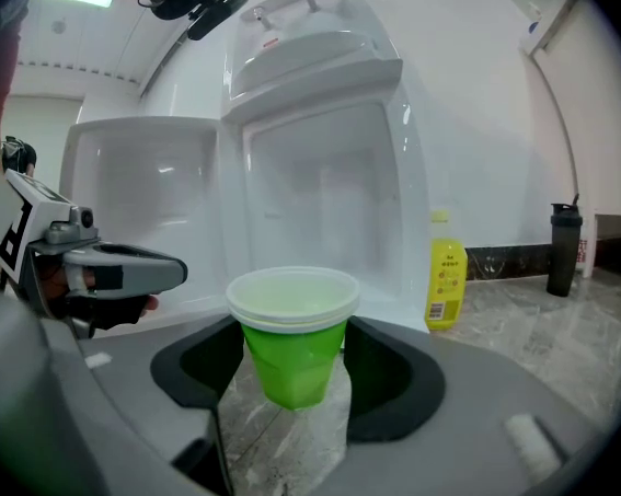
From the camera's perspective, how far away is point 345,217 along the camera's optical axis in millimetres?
354

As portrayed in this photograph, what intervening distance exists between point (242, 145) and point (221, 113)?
69mm

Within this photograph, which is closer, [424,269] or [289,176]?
[424,269]

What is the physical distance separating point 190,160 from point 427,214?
0.36 m

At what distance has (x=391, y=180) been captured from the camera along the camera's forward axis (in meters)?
0.29

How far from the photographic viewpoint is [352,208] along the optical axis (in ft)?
1.13

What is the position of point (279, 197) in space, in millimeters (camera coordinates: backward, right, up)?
(-326, -62, 103)

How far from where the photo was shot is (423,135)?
25.7 centimetres

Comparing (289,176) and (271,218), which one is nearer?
(271,218)

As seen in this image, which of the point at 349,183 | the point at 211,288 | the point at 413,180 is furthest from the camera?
the point at 349,183

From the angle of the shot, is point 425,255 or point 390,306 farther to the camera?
point 390,306

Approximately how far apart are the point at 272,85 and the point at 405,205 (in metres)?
0.24

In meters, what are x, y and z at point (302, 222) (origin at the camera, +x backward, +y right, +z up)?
(-0.378, -0.017, 0.058)

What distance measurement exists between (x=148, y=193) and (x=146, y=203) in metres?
0.02

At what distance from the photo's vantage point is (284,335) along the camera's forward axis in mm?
65

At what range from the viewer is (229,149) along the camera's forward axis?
0.23 meters

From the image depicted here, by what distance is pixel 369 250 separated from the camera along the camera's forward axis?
346mm

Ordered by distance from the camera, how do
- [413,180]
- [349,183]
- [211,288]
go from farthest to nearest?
[349,183]
[211,288]
[413,180]

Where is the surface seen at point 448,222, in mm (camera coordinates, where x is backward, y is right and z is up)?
(-233, 229, 38)

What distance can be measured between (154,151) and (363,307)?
407 mm

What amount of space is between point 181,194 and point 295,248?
0.24 m

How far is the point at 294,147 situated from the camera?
0.30 metres

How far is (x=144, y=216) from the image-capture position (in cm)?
18.6
